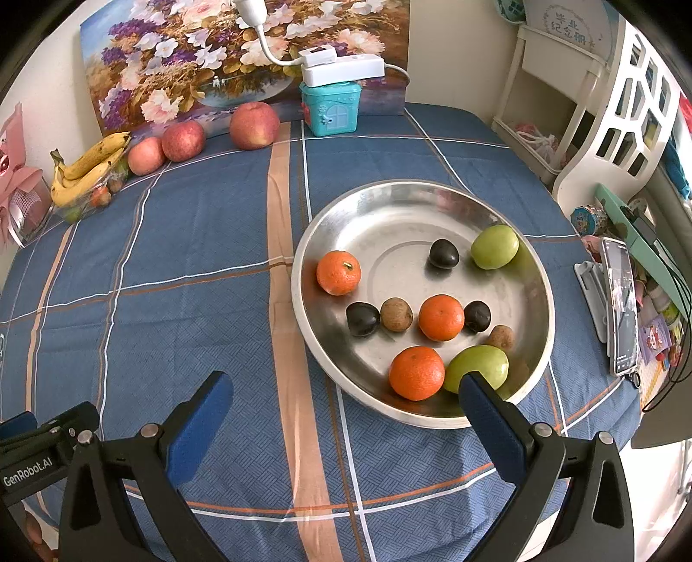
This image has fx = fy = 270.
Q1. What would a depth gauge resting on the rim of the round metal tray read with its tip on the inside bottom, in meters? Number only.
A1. 0.030

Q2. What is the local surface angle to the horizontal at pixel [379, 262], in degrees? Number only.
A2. 2

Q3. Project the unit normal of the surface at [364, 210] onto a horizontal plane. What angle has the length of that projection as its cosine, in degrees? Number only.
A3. 38

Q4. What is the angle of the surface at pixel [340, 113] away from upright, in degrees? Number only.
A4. 4

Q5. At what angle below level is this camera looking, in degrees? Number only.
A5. 59

